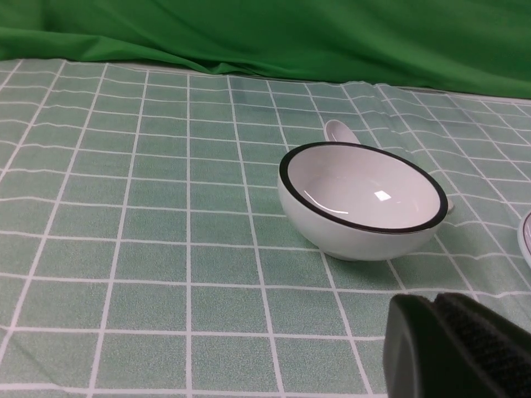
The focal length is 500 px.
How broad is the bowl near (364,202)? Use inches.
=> 4.4 inches.
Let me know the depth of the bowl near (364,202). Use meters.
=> 0.371 meters.
